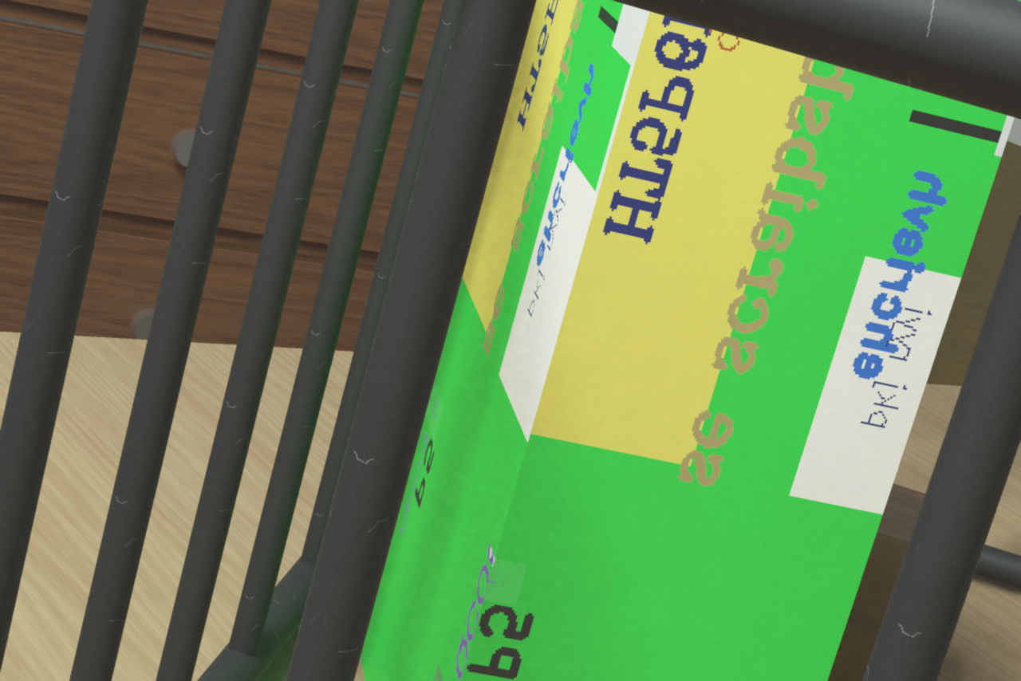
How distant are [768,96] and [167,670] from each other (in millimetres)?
134

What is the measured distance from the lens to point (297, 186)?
1.121ft

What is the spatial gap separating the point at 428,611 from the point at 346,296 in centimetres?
5.8

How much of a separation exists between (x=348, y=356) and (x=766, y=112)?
0.32 m

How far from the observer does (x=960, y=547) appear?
0.18 metres

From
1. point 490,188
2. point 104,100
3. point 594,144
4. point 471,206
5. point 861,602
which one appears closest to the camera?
point 471,206

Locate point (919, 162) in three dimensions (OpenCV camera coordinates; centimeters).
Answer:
(6.3, -2.7, 34.4)

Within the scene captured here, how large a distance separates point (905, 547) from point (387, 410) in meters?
0.30

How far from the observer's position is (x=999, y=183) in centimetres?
563.6

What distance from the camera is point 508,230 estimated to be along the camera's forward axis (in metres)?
0.40

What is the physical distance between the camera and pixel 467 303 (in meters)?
0.42

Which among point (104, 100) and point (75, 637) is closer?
point (104, 100)

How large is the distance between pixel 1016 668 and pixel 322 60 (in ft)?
0.93

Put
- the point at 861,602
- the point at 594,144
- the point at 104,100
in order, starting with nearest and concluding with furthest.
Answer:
the point at 104,100 → the point at 594,144 → the point at 861,602

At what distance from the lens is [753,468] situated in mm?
356

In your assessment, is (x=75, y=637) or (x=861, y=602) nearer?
(x=75, y=637)

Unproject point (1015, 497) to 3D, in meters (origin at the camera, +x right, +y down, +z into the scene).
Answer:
(0.154, 0.048, 0.684)

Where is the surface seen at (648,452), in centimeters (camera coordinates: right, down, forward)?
(2.2, 1.8, 35.2)

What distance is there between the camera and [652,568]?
0.36 meters

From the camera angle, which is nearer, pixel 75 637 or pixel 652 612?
pixel 652 612

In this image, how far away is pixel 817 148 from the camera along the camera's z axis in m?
0.34

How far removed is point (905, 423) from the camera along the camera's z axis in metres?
0.36

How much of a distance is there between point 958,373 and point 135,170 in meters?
2.25
